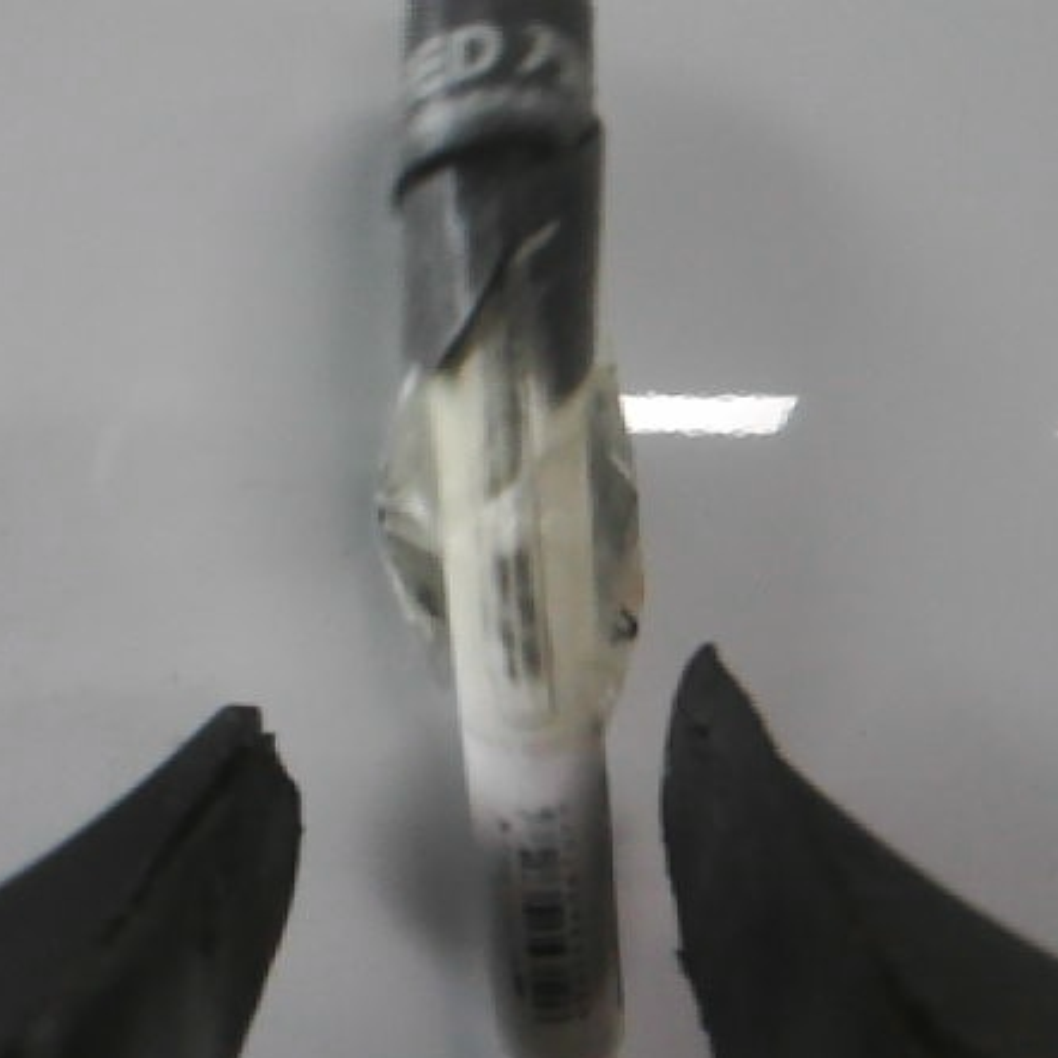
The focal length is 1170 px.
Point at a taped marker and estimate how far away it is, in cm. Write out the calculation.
Position in the image: (508, 578)
Endpoints: (386, 550), (640, 534)
Span in the image = √((640 - 386)² + (550 - 534)²) = 255 px
Actual span ≈ 2.6 cm
Distance = focal length × actual span / span in the image = 1170 × 2.6 / 255 = 11.9 cm
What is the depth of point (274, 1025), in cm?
14.0
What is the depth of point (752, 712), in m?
0.115
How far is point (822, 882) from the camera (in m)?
0.086
